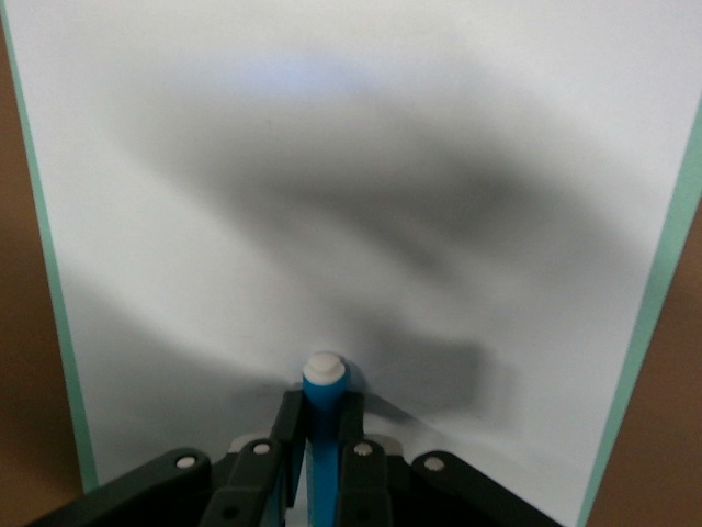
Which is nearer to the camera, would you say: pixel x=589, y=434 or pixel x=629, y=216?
pixel x=629, y=216
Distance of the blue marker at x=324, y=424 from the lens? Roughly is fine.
around 15 centimetres
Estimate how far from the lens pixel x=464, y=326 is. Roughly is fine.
around 15 centimetres
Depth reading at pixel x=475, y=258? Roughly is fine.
around 14 centimetres
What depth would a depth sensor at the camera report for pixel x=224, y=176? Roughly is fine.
around 14 centimetres
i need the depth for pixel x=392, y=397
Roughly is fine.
around 16 centimetres
